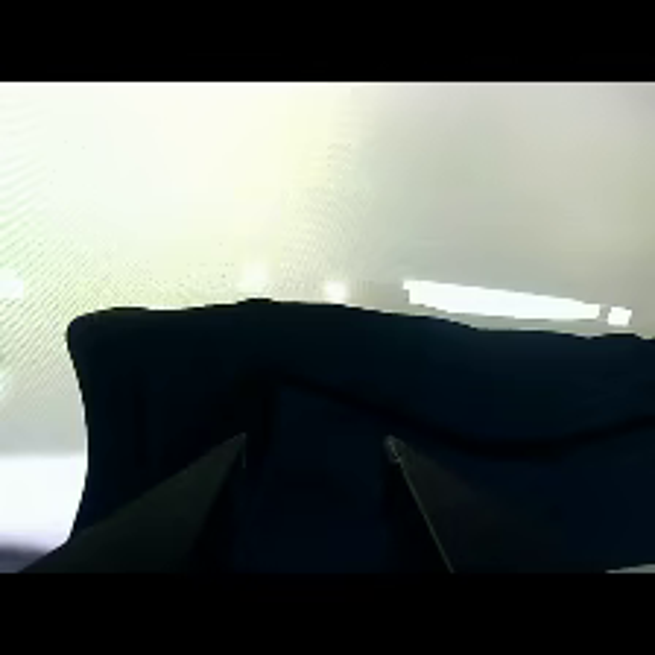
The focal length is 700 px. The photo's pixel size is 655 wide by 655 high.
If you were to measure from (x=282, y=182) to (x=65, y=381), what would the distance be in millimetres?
115

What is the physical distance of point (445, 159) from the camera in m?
0.30

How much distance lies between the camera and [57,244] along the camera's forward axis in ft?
0.83

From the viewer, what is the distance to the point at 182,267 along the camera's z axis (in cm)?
27.1

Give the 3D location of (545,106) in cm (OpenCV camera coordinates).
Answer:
(10.2, -9.8, 29.7)

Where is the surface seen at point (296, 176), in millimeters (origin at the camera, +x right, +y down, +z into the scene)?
(-3, -63, 274)

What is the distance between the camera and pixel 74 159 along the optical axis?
0.24 m

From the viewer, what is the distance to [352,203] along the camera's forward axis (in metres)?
0.29

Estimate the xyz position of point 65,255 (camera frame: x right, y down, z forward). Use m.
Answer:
(-0.087, -0.030, 0.256)

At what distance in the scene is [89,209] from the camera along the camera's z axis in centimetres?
25.3

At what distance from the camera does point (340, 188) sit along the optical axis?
0.925 ft

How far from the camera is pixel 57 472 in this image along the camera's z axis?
0.937ft

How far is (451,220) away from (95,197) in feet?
0.49

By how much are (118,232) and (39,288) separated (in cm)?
3.5

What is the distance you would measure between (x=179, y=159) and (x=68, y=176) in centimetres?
4.0

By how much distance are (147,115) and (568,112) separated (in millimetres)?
178

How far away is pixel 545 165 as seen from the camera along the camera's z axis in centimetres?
30.7

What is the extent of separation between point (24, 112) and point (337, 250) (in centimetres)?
12.8
